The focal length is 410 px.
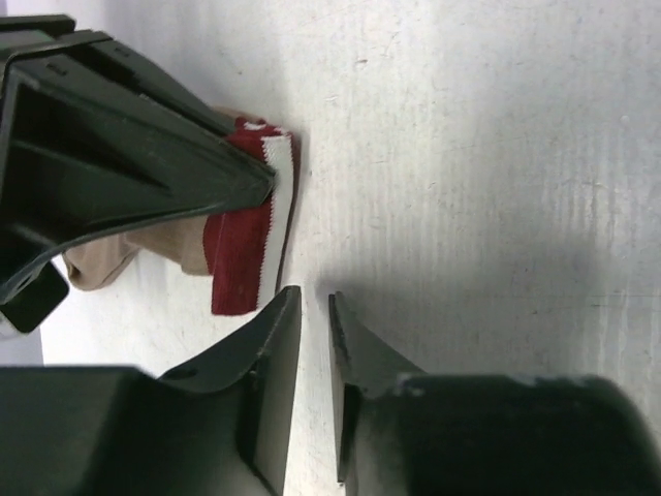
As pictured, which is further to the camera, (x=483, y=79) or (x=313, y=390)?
(x=313, y=390)

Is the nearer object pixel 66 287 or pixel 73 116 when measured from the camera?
pixel 73 116

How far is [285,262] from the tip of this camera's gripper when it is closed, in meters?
0.028

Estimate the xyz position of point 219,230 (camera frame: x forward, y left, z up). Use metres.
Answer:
(0.166, 0.044, 0.009)

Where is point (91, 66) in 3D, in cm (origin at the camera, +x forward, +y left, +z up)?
(14.9, 8.8, 6.9)

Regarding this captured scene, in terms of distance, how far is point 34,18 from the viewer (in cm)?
14.1

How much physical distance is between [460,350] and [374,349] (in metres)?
0.043

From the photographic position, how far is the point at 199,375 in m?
0.072

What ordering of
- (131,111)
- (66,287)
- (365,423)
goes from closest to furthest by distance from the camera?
(365,423)
(131,111)
(66,287)

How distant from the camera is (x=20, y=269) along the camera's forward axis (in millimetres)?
154

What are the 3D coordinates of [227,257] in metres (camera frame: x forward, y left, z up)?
(0.154, 0.038, -0.002)

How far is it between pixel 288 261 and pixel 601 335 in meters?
0.111

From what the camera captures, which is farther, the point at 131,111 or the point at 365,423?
the point at 131,111

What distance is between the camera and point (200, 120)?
15.3cm

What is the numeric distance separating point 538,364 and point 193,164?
0.401ft

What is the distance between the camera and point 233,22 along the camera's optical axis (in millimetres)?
179

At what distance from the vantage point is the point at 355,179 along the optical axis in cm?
14.2

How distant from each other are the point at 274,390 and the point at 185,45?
0.192 meters

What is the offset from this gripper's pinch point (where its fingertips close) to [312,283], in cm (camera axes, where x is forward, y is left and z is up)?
(1.2, 0.1, 0.5)

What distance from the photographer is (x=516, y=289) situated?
0.109 m

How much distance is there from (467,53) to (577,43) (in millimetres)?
27

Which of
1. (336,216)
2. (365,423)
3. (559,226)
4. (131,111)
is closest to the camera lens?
(365,423)

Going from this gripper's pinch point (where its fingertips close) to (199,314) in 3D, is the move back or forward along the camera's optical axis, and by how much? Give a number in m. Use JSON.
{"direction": "forward", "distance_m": 0.073}

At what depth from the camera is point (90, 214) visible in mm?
151

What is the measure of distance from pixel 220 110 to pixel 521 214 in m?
0.140

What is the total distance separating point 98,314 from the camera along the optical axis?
331mm

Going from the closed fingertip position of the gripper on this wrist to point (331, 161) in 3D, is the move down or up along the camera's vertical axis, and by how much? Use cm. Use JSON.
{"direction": "up", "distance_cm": 5.0}
